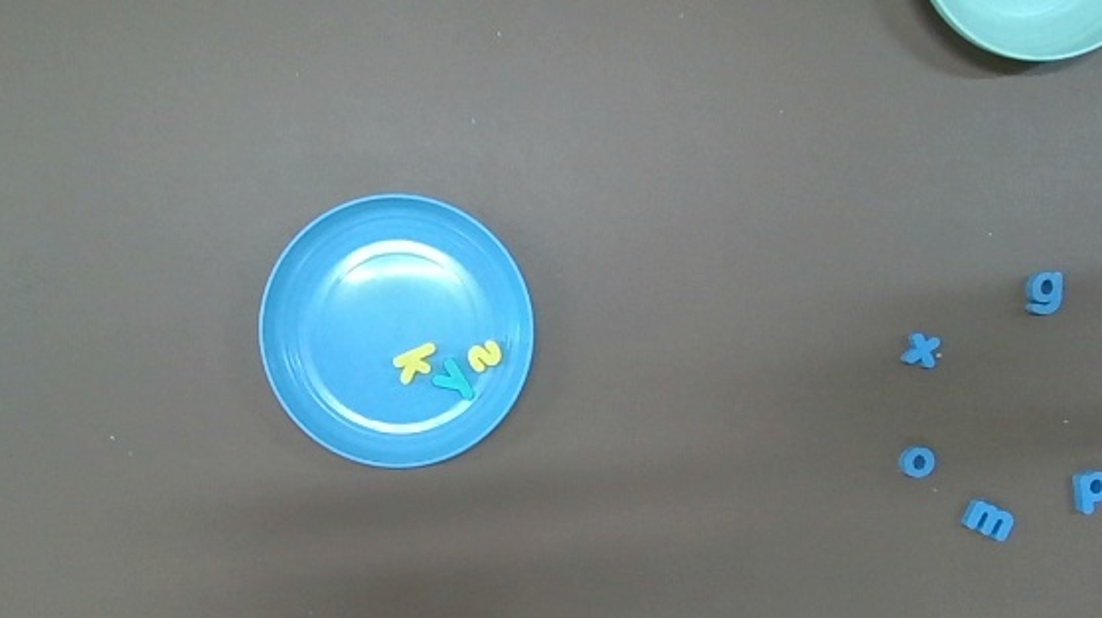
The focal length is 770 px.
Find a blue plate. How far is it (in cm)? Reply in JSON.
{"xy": [397, 330], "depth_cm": 57.2}
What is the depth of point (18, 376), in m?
0.570
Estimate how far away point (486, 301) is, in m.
0.570
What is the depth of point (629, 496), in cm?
59.9
